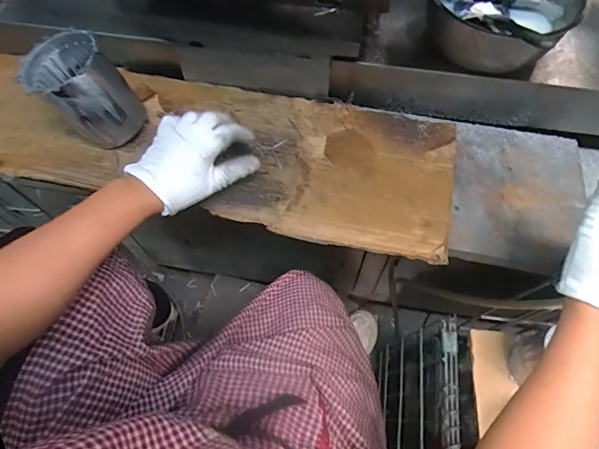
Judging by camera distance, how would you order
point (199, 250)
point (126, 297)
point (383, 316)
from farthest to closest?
1. point (383, 316)
2. point (199, 250)
3. point (126, 297)

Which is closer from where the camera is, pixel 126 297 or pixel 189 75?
pixel 126 297

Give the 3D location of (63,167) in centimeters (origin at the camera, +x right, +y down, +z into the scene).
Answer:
(-30.3, -7.3, 53.2)

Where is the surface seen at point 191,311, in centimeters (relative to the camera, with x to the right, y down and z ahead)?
(-32.5, 26.3, 125.2)

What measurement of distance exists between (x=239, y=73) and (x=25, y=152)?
30.5cm

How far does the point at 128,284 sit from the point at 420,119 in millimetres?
438

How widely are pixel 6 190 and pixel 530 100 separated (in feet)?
2.417

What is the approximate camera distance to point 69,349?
413mm

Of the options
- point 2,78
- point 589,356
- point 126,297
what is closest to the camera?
point 589,356

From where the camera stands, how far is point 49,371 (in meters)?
0.402

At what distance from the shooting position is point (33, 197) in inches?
23.93

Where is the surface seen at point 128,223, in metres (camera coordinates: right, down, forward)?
(-0.176, -0.001, 0.430)

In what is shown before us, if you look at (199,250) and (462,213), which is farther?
(199,250)

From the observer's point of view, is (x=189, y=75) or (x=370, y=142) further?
(x=189, y=75)

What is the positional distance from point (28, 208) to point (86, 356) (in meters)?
0.336

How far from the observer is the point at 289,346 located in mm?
560

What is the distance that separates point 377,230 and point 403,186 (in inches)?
2.86

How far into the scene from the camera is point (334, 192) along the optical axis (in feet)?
1.669

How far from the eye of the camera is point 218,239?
104.3 cm

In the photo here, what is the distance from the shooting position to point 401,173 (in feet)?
1.718

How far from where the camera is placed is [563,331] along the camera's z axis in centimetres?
35.3

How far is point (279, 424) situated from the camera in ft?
1.490

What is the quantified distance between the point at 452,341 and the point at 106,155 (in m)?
0.627
